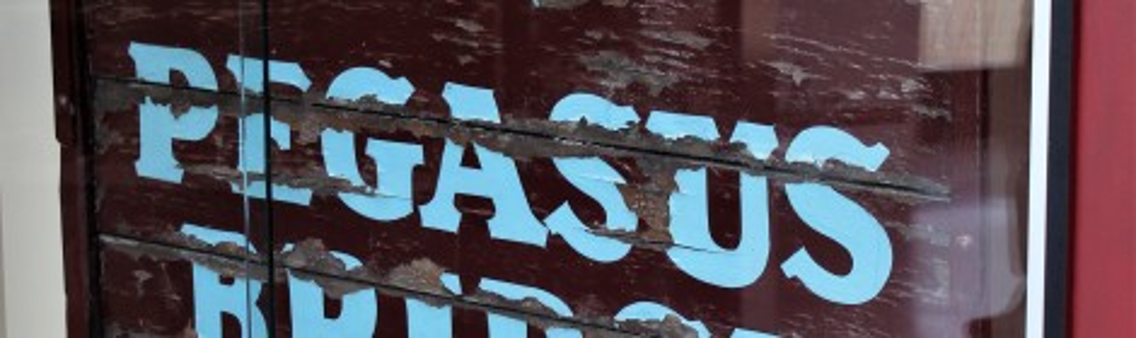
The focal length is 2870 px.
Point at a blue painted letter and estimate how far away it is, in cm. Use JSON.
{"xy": [839, 220], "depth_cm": 309.1}
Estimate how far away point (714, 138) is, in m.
3.18
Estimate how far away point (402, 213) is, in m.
3.49
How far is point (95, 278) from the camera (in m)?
3.87
